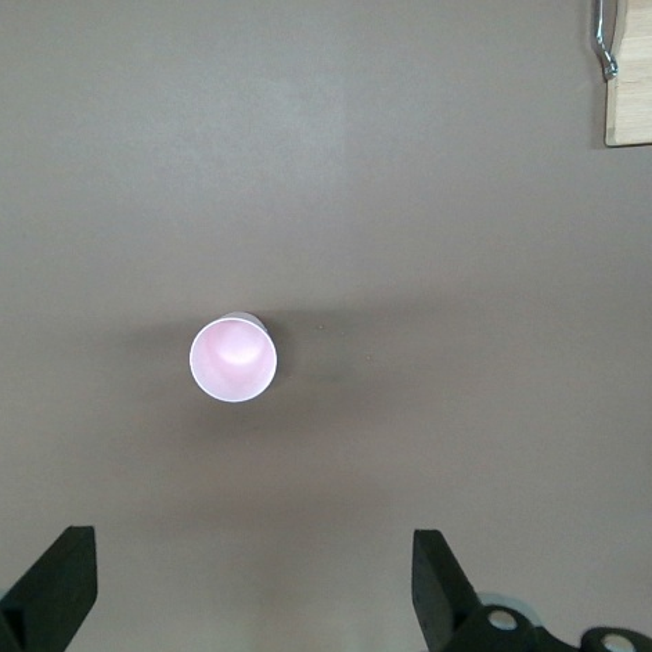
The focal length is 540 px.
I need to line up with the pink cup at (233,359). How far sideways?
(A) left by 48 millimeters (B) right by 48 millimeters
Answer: (A) left by 48 millimeters
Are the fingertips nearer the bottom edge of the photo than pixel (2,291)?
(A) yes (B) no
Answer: (A) yes
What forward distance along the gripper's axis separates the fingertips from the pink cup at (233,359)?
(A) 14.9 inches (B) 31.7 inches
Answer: (A) 14.9 inches
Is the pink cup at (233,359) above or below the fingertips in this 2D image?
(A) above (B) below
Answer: (A) above
